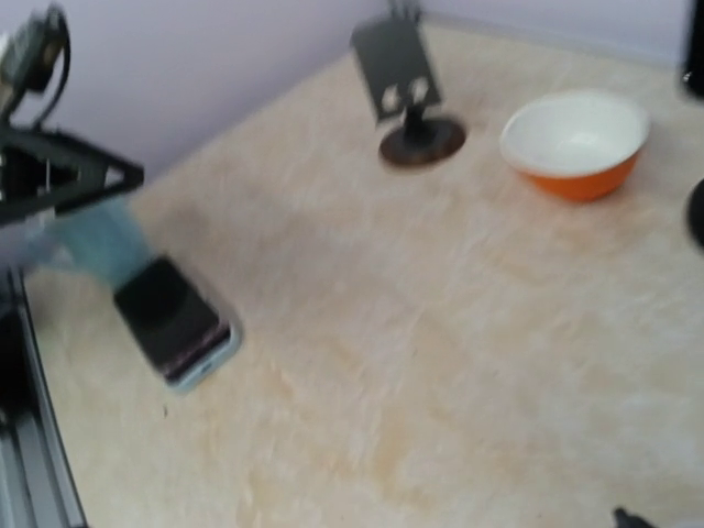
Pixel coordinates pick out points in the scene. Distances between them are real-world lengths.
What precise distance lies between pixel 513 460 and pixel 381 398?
4.00 inches

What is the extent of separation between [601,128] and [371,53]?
225 millimetres

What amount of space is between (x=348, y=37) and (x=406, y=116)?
389mm

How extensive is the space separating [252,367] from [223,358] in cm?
3.0

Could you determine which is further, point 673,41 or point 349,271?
point 673,41

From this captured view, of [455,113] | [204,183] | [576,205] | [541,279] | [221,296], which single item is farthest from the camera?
[204,183]

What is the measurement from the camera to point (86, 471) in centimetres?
41.9

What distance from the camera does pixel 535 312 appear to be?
15.23 inches

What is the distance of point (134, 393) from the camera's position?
18.31 inches

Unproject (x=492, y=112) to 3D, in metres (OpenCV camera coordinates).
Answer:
(0.158, -0.164, 0.586)

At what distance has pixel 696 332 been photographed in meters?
0.33

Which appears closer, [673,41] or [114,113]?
[673,41]

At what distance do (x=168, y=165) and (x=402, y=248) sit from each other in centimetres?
46.3

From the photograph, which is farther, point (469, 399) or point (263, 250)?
point (263, 250)

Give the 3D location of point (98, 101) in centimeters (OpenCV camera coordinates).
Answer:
(-33.5, -21.9, 70.5)

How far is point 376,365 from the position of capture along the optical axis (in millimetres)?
402

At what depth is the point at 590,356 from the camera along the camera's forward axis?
347 millimetres

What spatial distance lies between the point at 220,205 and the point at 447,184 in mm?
268

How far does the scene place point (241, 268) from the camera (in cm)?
53.9

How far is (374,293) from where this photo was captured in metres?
0.46

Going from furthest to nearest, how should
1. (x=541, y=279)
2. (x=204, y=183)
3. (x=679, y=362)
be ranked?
1. (x=204, y=183)
2. (x=541, y=279)
3. (x=679, y=362)

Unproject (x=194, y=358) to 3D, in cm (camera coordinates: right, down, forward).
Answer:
(-12.5, 7.7, 44.8)

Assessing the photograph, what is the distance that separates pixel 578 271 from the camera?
0.40m
